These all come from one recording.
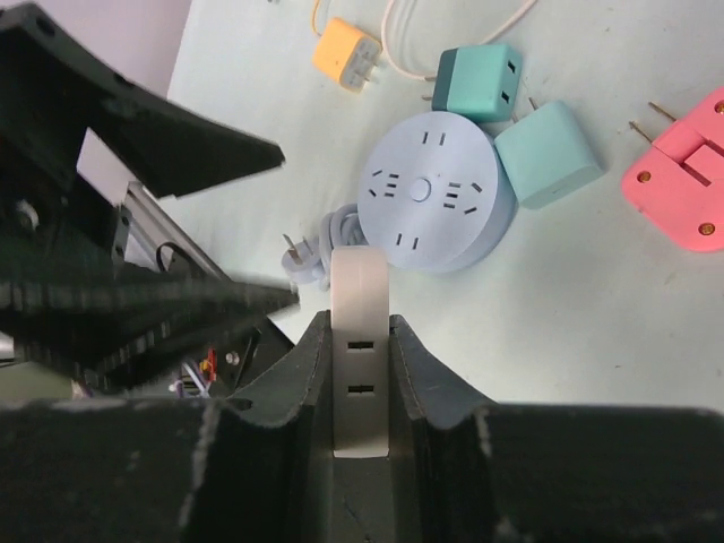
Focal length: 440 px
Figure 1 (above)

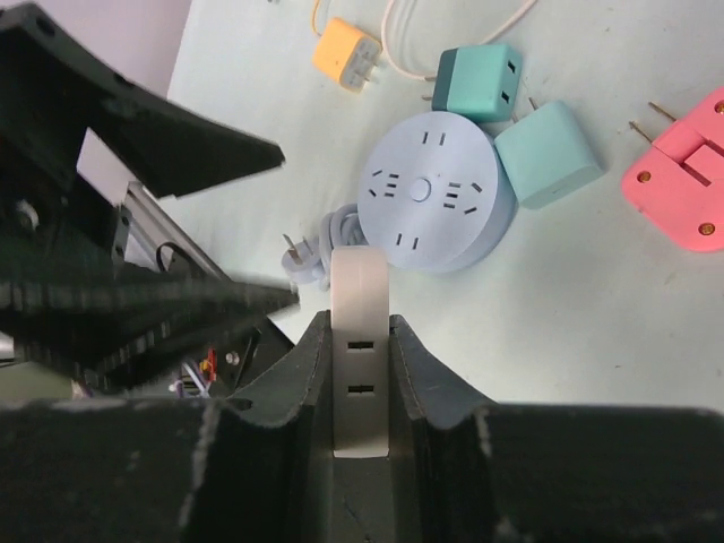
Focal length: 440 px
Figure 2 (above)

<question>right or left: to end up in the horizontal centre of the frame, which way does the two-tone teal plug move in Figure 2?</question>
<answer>Left.</answer>
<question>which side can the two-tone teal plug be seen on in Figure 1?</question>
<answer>Right.</answer>
